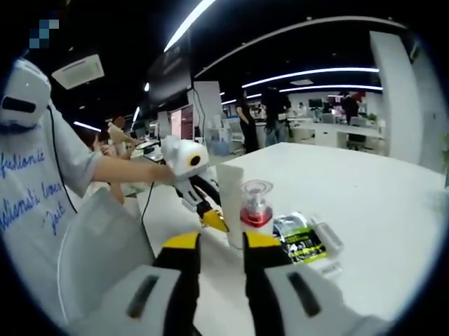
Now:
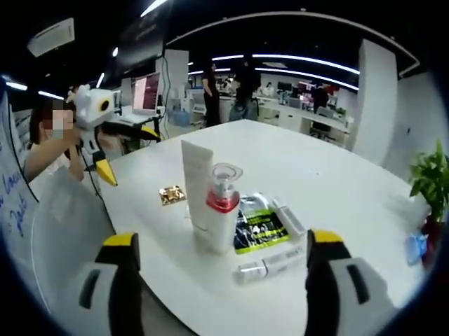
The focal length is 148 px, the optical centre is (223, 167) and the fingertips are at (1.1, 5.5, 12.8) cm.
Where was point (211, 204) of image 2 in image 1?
[245, 219]
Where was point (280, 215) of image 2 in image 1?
[318, 231]
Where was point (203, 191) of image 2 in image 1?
[237, 208]
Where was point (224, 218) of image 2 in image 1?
[258, 232]
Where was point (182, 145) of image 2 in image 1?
[217, 167]
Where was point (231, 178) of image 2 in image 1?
[262, 192]
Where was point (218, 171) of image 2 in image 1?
[250, 187]
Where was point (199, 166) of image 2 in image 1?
[232, 183]
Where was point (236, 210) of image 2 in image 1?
[271, 225]
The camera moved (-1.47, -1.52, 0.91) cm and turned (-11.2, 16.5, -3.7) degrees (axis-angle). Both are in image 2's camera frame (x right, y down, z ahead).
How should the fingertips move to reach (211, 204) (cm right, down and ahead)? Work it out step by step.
Same point in image 1: (245, 219)
Lens distortion: too large to triangulate
Estimated depth ≈ 18.1 cm
Right of the camera = (x - centre x) · depth / focal length = (211 - 223) · 18.1 / 148 = -1.5 cm
Down from the camera = (y - centre y) · depth / focal length = (204 - 167) · 18.1 / 148 = 4.5 cm
From the fingertips = (right, down, depth) - fingertips = (-1.5, 4.5, 18.1) - (1.1, 5.5, 12.8) = (-2.6, -1.0, 5.3) cm
Between the fingers? no
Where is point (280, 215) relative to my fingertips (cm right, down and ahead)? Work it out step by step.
Same point in image 1: (318, 231)
Lens distortion: too large to triangulate
Estimated depth ≈ 29.4 cm
Right of the camera ≈ 12.5 cm
Down from the camera ≈ 10.5 cm
From the fingertips = (right, down, depth) - fingertips = (12.5, 10.5, 29.4) - (1.1, 5.5, 12.8) = (11.4, 5.0, 16.6) cm
Between the fingers? no
